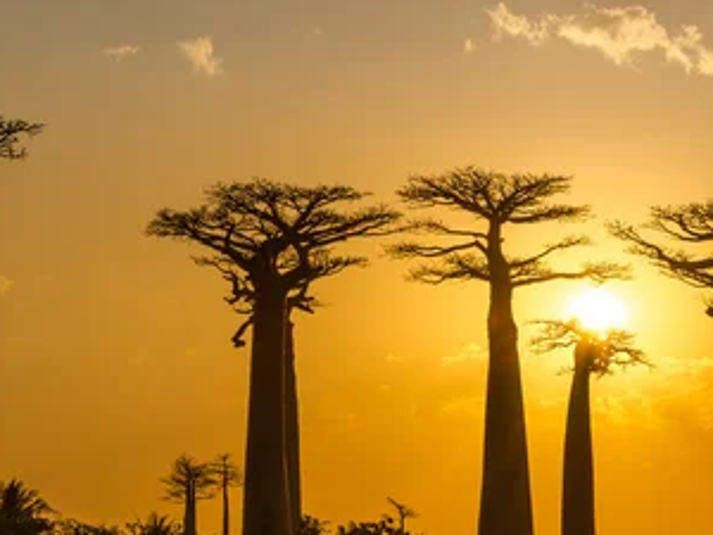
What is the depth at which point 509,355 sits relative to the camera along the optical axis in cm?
5450

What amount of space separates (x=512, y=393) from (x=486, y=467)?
2.31m

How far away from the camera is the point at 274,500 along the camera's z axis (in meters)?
47.7

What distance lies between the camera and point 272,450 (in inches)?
1891

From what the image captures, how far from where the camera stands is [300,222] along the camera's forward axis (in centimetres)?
5042

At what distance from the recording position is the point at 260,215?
50316mm

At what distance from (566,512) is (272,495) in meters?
13.3

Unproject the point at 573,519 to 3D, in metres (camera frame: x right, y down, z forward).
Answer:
(6.79, 7.86, 57.47)

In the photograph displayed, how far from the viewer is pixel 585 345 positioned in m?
58.7

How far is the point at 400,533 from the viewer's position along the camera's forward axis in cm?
7226

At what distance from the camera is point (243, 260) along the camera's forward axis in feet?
165

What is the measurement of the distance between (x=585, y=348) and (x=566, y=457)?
3.55 meters

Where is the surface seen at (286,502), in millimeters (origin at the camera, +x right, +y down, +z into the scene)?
(-1836, 6163, 48175)

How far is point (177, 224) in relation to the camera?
50504mm

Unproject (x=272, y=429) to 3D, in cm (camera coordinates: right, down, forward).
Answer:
(-220, 422, 4804)

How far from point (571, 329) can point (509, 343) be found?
205 inches
